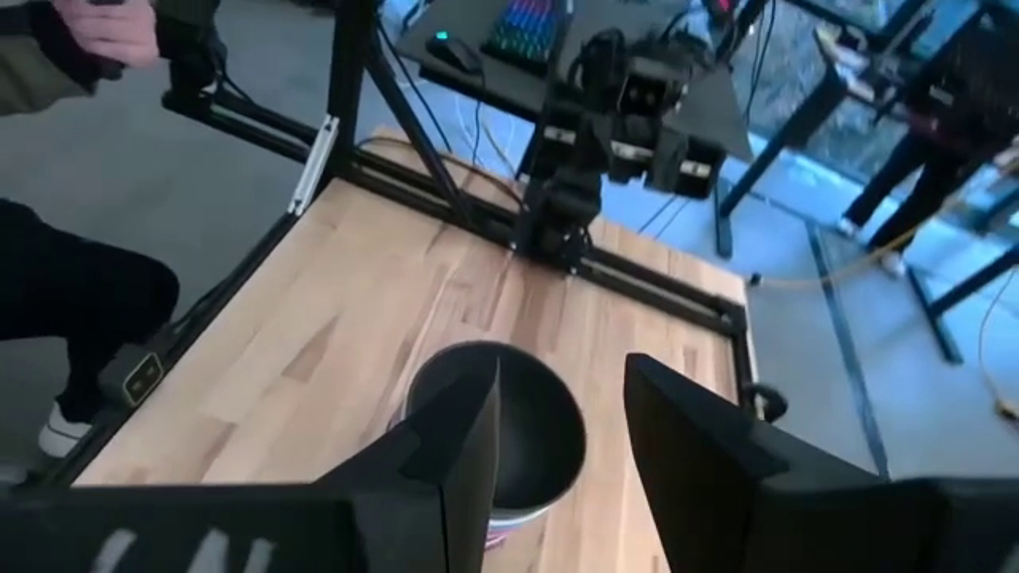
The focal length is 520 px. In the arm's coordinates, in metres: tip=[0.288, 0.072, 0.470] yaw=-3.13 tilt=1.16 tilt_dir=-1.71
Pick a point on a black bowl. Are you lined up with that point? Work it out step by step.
Black bowl: pixel (534, 432)
Going straight down, the gripper lands: below the picture
Error right in the picture ≈ 0.103 m
Error up in the picture ≈ 0.161 m
Picture right, in the arm's axes = (cos(yaw), sin(yaw)) = (cos(-3.13), sin(-3.13)) = (-1.000, -0.012)
Picture up, in the arm's axes = (-sin(yaw), cos(yaw)) = (0.012, -1.000)
Move = error right × picture right + error up × picture up = 0.103 × (-1.000, -0.012) + 0.161 × (0.012, -1.000) = (-0.101, -0.162) m
New position = tip + move = (0.288, 0.072) + (-0.101, -0.162) = (0.187, -0.090) m
Distance to move = √((-0.101)² + (-0.162)²) = 0.191 m
Lined up (within 0.02 m)? 0.191 ≥ 0.02, so no
